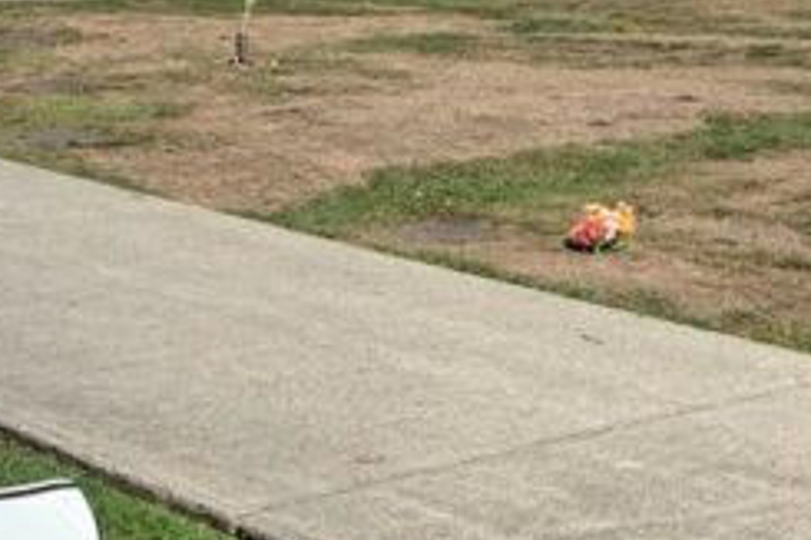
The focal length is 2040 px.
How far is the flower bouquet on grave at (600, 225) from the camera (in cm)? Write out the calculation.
Edge pixels: (566, 228), (635, 228)
Physical span ≈ 31.2 cm
Span in the image = 635 − 566 = 69 px
Distance from the camera = focal length × physical span / span in the image = 2040 × 31.2 / 69 = 922.4 cm
